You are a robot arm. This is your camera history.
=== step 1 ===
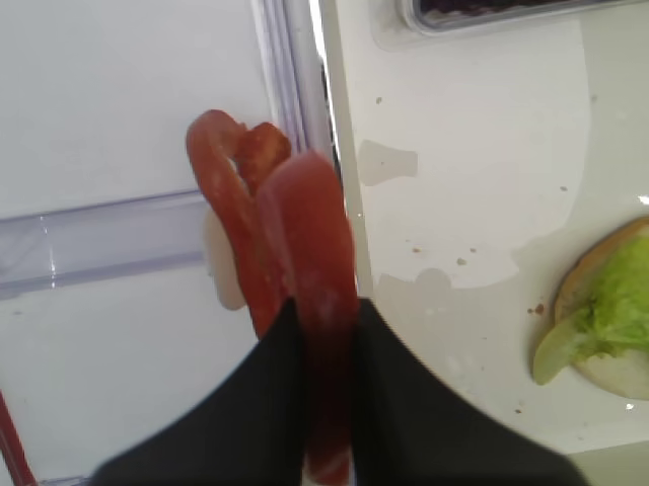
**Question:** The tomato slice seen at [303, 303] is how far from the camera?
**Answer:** Approximately 0.104 m.

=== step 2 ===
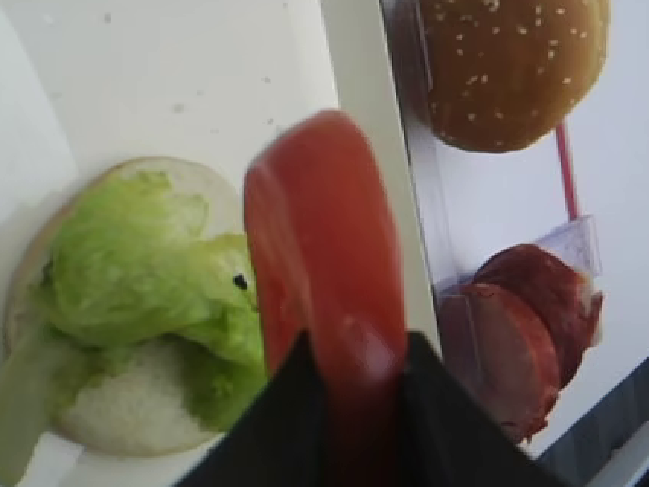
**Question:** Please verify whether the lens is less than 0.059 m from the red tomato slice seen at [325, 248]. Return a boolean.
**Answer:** False

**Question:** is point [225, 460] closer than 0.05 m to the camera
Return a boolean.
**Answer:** False

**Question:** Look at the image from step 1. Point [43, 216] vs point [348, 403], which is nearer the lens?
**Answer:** Point [348, 403].

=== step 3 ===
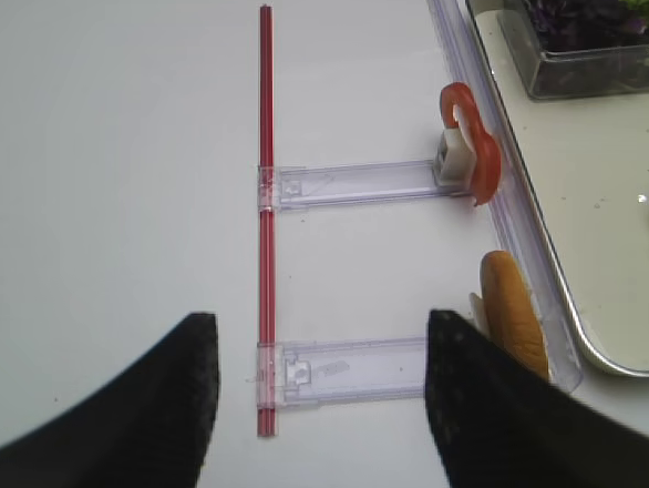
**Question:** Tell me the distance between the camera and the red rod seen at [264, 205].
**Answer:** Approximately 0.400 m.

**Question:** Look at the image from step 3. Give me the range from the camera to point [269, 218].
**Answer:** Approximately 0.393 m.

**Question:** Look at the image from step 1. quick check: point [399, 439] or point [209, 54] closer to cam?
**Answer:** Point [399, 439].

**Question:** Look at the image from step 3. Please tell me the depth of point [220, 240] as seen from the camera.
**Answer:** Approximately 0.386 m.

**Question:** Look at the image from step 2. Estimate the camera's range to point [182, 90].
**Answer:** Approximately 0.253 m.

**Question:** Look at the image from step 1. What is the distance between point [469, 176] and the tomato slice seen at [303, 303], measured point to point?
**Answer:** Approximately 0.140 m.

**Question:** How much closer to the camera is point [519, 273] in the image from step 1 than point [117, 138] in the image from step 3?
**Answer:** 0.206 m.

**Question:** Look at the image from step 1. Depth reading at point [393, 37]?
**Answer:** Approximately 0.203 m.

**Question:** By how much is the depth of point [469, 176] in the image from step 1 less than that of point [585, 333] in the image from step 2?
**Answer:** 0.105 m.

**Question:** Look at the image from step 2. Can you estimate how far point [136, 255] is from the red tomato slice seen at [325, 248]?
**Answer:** Approximately 0.106 m.

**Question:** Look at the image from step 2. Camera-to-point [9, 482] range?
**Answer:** Approximately 0.205 m.

